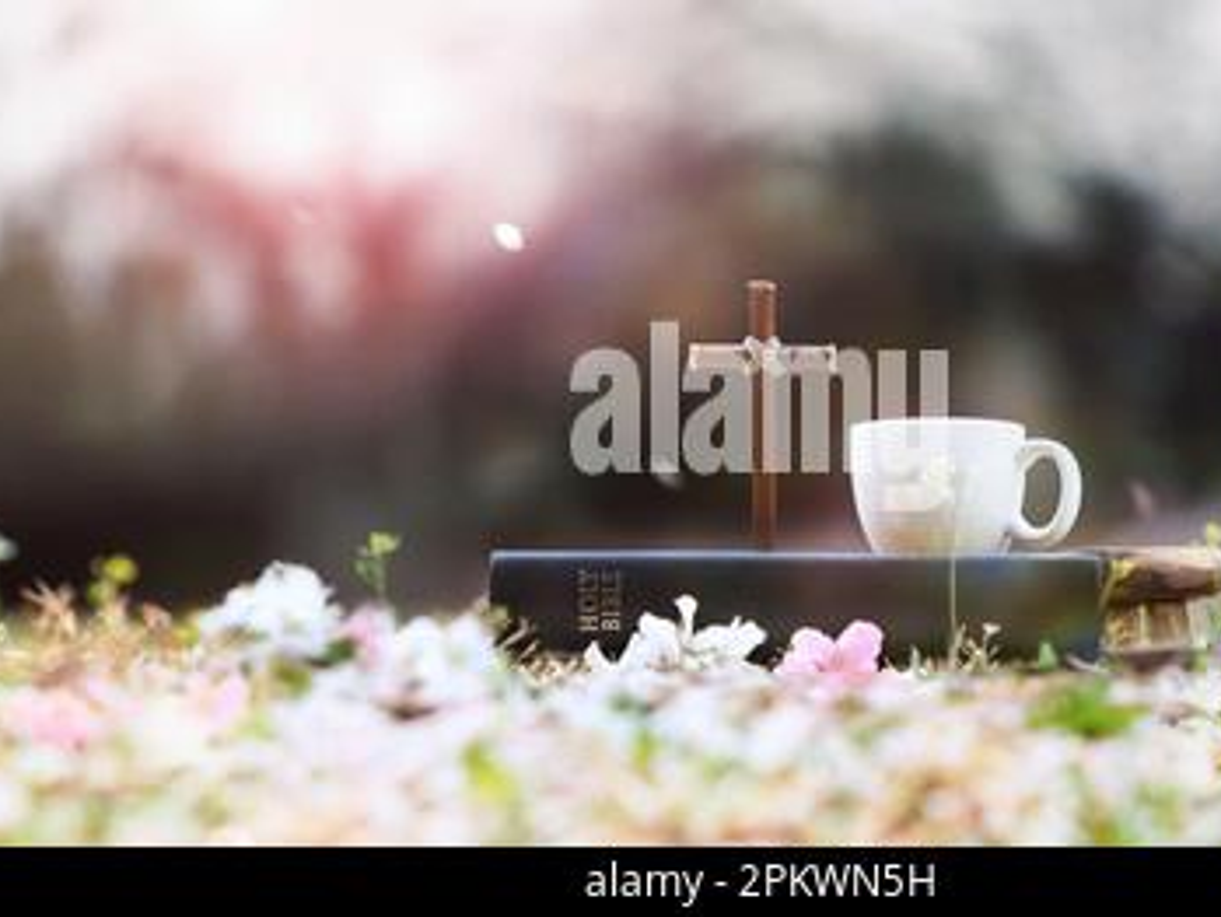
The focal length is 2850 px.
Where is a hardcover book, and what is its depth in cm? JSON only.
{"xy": [799, 593], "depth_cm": 110.2}
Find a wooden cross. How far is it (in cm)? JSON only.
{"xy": [760, 365], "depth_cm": 117.3}
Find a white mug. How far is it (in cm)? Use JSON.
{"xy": [953, 484], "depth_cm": 113.5}
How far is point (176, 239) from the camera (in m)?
1.09
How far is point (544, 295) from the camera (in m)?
1.15
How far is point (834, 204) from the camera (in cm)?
116.1
